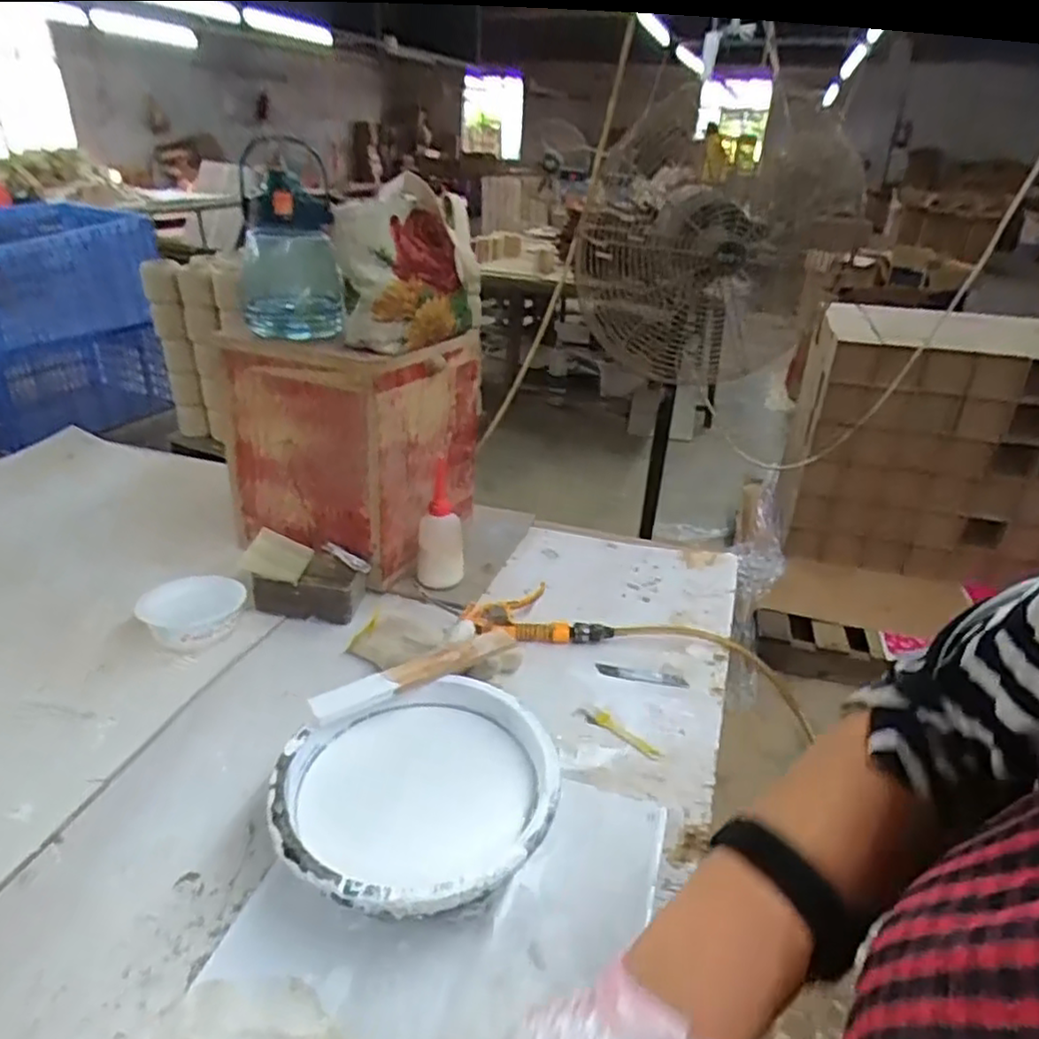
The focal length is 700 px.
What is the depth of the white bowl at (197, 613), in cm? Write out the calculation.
Opposite edges: (149, 630), (245, 586)
Real size ≈ 12.3 cm
Size in the image = √((245 − 149)² + (630 − 586)²) = 106 px
Depth = focal length × real size ÷ size in the image = 700 × 12.3 ÷ 106 = 81.2 cm
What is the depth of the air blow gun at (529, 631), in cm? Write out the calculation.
Opposite edges: (462, 619), (614, 629)
Real size ≈ 19.1 cm
Size in the image = √((614 − 462)² + (629 − 619)²) = 152 px
Depth = focal length × real size ÷ size in the image = 700 × 19.1 ÷ 152 = 88.0 cm
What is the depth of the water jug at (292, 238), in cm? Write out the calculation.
Opposite edges: (289, 136), (292, 342)
Real size ≈ 25.8 cm
Size in the image = √((292 − 289)² + (342 − 136)²) = 206 px
Depth = focal length × real size ÷ size in the image = 700 × 25.8 ÷ 206 = 87.7 cm
